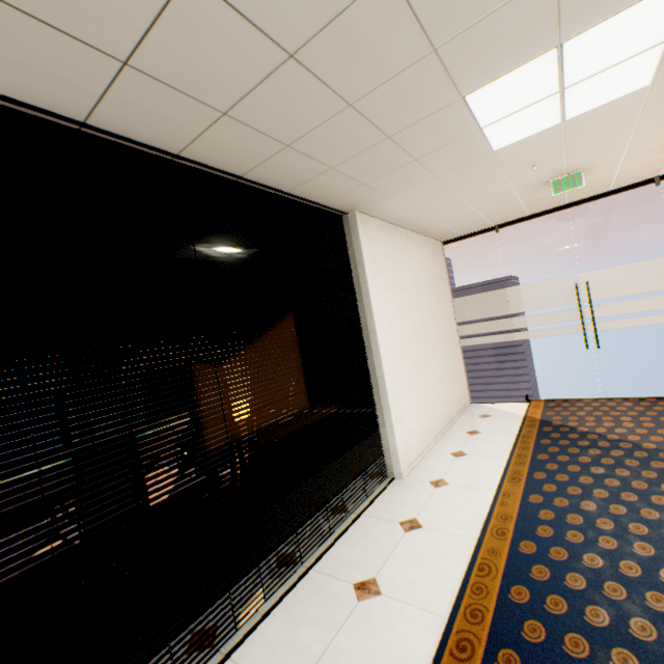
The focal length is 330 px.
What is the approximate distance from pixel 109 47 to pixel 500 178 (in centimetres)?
347

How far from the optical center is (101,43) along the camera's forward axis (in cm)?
130

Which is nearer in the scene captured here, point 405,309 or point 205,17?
point 205,17

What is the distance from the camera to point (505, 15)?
4.93 ft

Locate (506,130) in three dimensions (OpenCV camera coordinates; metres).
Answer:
(1.32, -1.53, 2.52)

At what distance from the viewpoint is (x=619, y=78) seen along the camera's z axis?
6.96 feet

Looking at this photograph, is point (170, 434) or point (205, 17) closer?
point (205, 17)

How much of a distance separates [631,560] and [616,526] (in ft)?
1.17

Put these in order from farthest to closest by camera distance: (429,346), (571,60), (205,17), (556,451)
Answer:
(429,346)
(556,451)
(571,60)
(205,17)

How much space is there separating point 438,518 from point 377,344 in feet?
5.65

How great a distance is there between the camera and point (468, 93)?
2.01 m

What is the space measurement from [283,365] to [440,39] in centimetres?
220

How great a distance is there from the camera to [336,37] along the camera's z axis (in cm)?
146

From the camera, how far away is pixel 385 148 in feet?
8.11

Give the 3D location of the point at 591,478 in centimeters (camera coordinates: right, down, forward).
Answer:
(235, 133, 300)

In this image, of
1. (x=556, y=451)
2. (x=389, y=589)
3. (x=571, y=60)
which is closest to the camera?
(x=571, y=60)

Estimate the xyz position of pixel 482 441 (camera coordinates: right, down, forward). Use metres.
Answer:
(1.94, 1.41, 4.28)

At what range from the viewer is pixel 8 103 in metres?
1.50

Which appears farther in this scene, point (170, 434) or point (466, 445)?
point (466, 445)

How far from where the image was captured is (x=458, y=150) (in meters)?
2.71

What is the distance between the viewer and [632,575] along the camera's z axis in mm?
1955

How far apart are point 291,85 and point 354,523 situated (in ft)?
10.7

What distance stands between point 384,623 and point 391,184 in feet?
10.9
